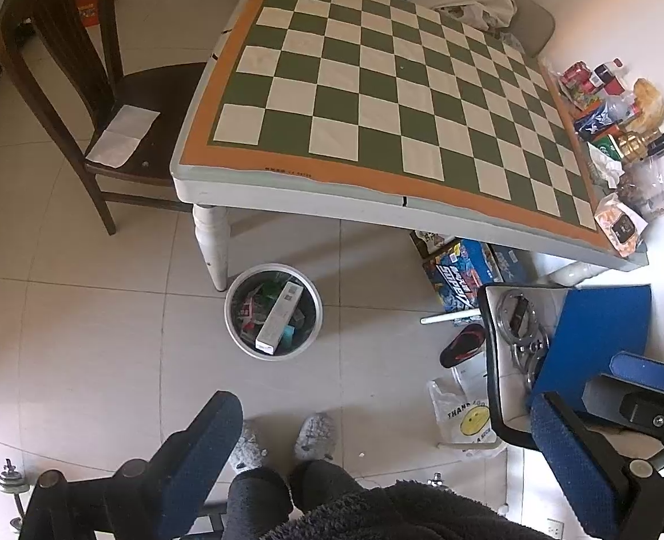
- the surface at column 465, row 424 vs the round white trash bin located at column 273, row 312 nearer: the round white trash bin located at column 273, row 312
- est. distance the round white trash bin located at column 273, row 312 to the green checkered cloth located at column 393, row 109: 51.0 centimeters
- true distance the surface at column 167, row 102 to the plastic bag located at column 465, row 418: 132.9 centimeters
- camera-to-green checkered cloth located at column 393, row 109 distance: 54.5 centimeters
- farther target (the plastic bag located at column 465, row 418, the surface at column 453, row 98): the plastic bag located at column 465, row 418
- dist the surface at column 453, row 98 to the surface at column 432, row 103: 7.0 centimeters
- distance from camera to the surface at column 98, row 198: 80.0 centimeters
